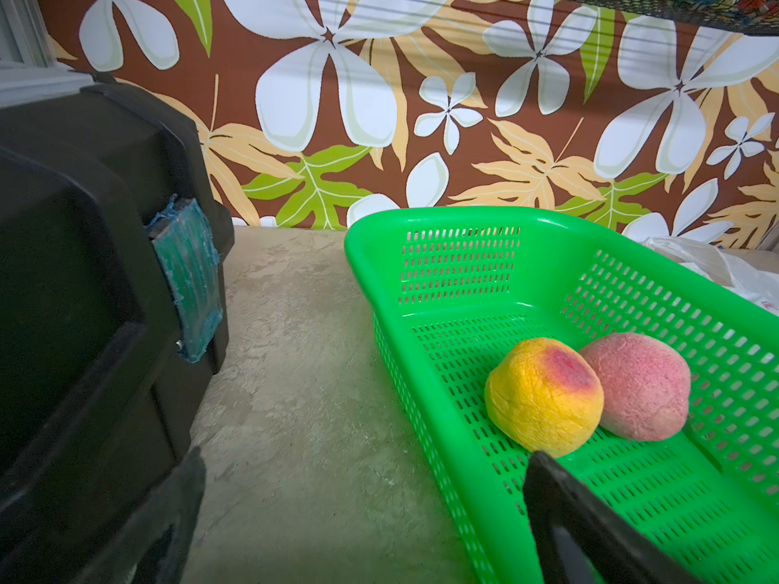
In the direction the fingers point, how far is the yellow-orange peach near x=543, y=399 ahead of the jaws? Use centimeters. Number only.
8.3
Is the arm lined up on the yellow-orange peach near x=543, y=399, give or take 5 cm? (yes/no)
no
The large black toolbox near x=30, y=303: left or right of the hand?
left
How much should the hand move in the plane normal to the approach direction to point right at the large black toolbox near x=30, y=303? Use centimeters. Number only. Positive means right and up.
-9.2, 4.4
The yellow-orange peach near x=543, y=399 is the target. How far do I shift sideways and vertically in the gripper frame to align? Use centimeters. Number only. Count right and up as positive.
10.5, -5.6
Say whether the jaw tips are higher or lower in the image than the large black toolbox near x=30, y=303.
lower
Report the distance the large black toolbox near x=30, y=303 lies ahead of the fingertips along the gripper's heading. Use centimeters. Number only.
1.5
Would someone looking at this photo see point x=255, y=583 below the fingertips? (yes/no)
yes
